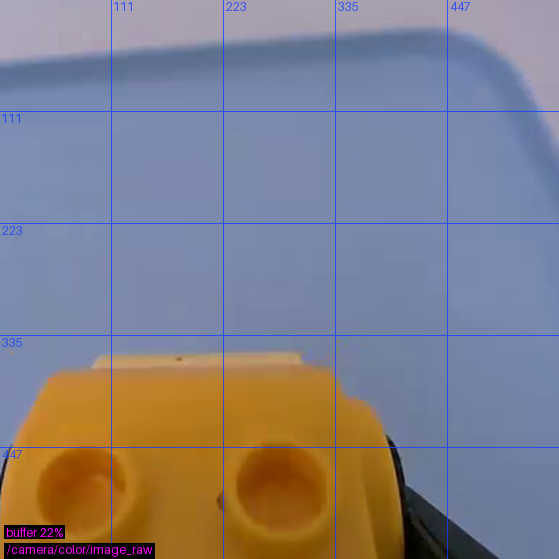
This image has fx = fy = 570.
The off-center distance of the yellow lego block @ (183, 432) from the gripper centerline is 0.1in left.
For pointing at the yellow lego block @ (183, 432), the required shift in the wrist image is up.
